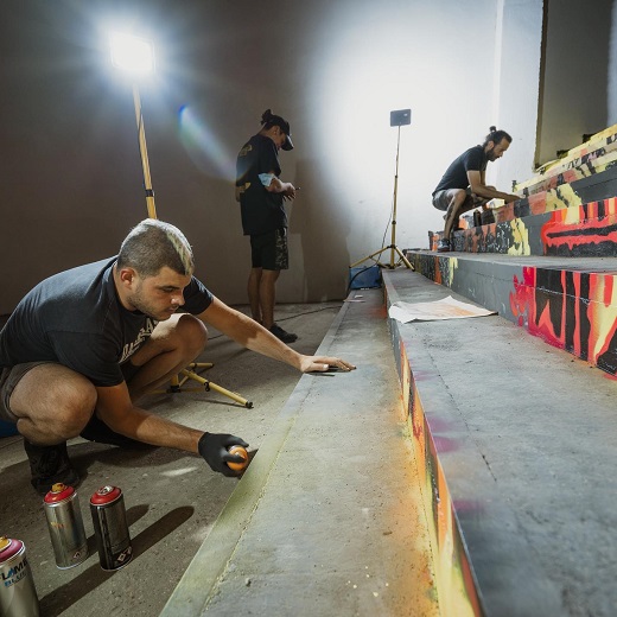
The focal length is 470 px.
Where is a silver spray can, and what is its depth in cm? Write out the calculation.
Pixel: (65, 526)
Edge pixels: (58, 483), (72, 566)
Size in pixels = √((72 − 58)² + (566 − 483)²) = 84 px
True size ≈ 19.8 cm
Depth = focal length × true size ÷ size in pixels = 470 × 19.8 ÷ 84 = 110.8 cm
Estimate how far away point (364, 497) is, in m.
0.959
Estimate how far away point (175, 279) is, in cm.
132.5
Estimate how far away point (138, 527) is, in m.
1.215
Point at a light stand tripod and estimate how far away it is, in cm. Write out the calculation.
Pixel: (151, 193)
Edge pixels: (122, 37), (204, 389)
Size in pixels = √((204 − 122)² + (389 − 37)²) = 361 px
True size ≈ 146.9 cm
Depth = focal length × true size ÷ size in pixels = 470 × 146.9 ÷ 361 = 191.3 cm
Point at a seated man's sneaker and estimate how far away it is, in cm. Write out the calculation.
Pixel: (50, 466)
Edge pixels: (24, 443), (75, 485)
Size in pixels = √((75 − 24)² + (485 − 443)²) = 66 px
True size ≈ 20.3 cm
Depth = focal length × true size ÷ size in pixels = 470 × 20.3 ÷ 66 = 144.6 cm
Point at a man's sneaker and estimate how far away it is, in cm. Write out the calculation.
Pixel: (109, 436)
Edge pixels: (84, 427), (153, 446)
Size in pixels = √((153 − 84)² + (446 − 427)²) = 72 px
True size ≈ 23.8 cm
Depth = focal length × true size ÷ size in pixels = 470 × 23.8 ÷ 72 = 155.4 cm
